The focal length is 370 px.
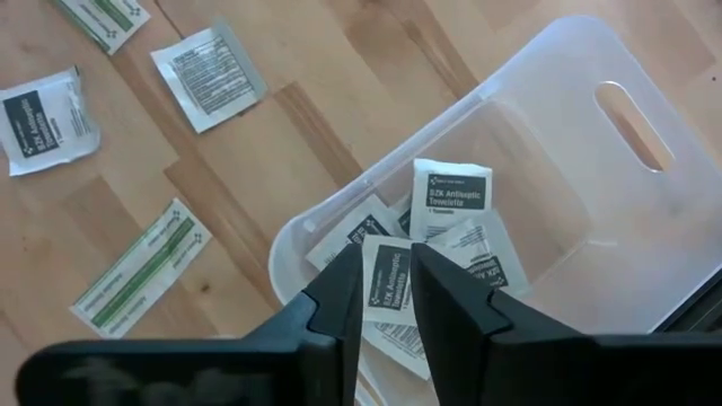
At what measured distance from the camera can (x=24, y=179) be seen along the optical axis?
0.21 metres

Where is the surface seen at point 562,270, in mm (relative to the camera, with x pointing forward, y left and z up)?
(246, -137, -47)

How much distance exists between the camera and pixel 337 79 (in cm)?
23.9

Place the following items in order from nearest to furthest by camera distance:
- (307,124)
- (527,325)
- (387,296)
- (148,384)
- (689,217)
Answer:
(148,384)
(527,325)
(387,296)
(307,124)
(689,217)

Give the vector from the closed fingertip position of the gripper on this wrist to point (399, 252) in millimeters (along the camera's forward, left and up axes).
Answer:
(105, -13, -12)

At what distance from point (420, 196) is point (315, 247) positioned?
7.1cm

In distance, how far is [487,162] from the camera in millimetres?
246

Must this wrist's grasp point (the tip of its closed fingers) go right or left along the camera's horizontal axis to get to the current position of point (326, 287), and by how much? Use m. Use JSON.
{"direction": "left", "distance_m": 0.017}

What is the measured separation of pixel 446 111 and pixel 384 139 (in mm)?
46

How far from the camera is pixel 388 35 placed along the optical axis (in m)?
0.24

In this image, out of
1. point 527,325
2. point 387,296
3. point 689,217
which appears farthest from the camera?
point 689,217

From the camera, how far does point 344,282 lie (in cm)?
7.9

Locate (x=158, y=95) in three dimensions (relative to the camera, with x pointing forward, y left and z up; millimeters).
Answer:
(226, 124, 65)

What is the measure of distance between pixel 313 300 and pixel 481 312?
31 millimetres

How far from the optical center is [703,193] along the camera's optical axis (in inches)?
10.27

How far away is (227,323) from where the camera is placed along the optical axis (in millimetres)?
222

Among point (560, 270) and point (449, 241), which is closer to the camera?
point (449, 241)

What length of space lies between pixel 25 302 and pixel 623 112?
1.209ft

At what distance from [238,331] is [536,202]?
210 millimetres

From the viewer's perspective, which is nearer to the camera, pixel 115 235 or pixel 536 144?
pixel 115 235

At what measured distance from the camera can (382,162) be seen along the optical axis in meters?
0.24

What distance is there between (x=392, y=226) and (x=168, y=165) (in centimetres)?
14.1

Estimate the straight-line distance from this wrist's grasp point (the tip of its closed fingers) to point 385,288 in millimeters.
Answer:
110

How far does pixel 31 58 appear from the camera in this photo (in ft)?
0.72

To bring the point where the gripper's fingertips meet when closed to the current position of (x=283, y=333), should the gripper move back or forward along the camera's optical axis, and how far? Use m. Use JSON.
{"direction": "back", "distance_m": 0.050}

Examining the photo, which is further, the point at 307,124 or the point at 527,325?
the point at 307,124

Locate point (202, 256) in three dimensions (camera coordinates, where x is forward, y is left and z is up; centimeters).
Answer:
(22.3, 9.5, -3.4)
